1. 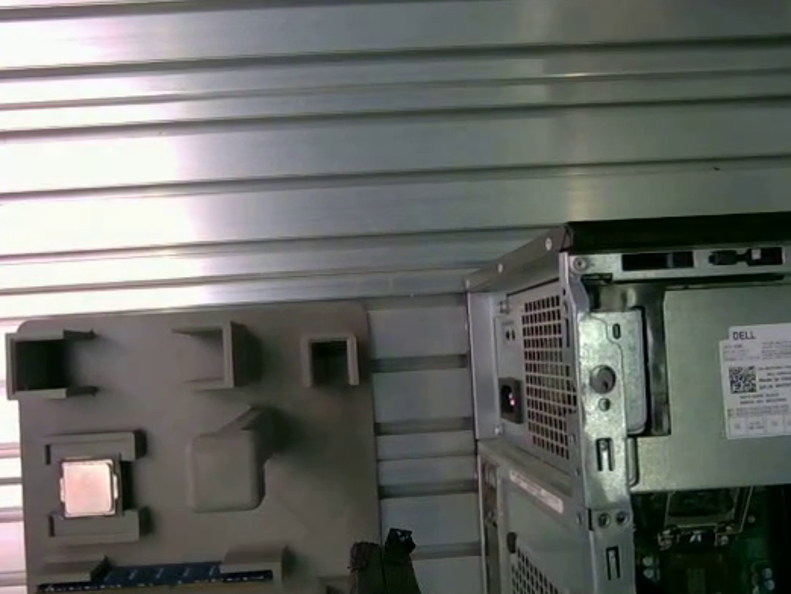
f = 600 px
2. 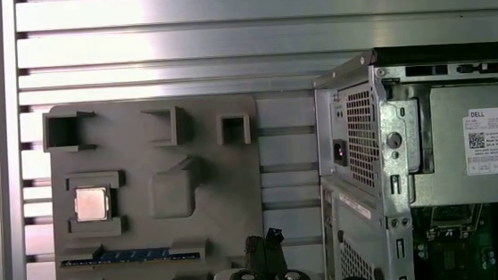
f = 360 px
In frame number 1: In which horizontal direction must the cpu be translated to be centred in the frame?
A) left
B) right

B

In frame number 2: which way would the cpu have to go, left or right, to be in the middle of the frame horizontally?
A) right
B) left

A

